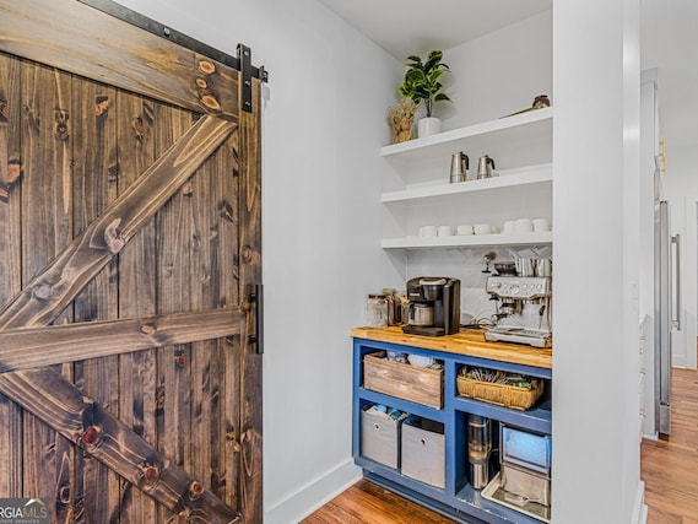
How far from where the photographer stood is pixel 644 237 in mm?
2851

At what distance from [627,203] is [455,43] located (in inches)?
63.4

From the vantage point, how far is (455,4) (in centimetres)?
213

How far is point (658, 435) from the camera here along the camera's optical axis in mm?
2830

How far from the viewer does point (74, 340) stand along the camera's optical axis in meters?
1.26

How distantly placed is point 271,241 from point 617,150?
1.47 m

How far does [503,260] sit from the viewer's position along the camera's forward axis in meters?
2.35

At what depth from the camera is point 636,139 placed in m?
1.77

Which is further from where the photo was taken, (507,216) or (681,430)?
(681,430)

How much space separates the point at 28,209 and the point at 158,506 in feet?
3.63

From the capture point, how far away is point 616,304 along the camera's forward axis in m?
1.43

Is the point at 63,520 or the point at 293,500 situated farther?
the point at 293,500

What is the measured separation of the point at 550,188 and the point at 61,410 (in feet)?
7.59

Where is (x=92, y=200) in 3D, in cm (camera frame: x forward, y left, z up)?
(131, 83, 20)

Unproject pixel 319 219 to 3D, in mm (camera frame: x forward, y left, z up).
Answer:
(2134, 157, 232)

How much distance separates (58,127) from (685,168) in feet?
21.8

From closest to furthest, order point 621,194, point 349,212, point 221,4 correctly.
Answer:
point 621,194 → point 221,4 → point 349,212

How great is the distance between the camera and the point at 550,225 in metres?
2.04

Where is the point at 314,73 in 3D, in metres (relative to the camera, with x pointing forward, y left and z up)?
(2.10, 0.18, 1.00)

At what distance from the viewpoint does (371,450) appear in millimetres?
2251

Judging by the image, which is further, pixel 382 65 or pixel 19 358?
pixel 382 65

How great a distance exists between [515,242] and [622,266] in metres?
0.61

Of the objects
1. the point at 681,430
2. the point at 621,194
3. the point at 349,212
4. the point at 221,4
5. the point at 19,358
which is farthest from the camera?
the point at 681,430
